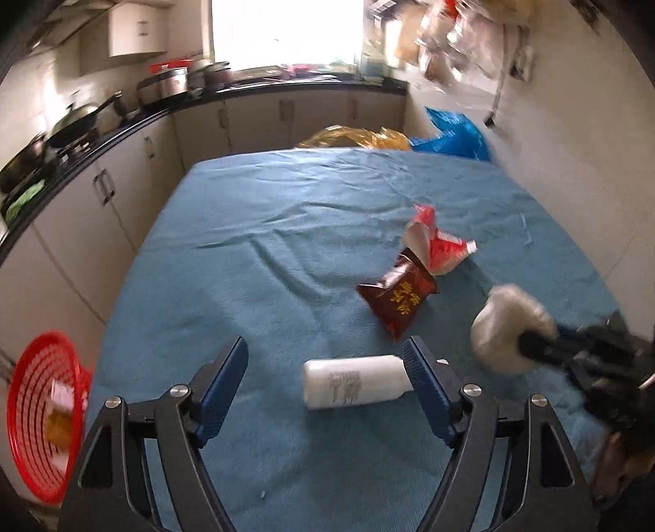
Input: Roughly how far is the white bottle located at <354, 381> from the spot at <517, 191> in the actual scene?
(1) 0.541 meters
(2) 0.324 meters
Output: (1)
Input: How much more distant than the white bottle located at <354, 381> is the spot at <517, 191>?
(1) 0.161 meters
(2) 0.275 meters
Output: (2)
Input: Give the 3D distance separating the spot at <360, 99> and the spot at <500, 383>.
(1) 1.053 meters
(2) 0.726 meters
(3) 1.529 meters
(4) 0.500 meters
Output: (3)
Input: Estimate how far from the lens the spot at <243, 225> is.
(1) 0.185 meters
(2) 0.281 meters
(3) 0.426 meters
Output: (2)
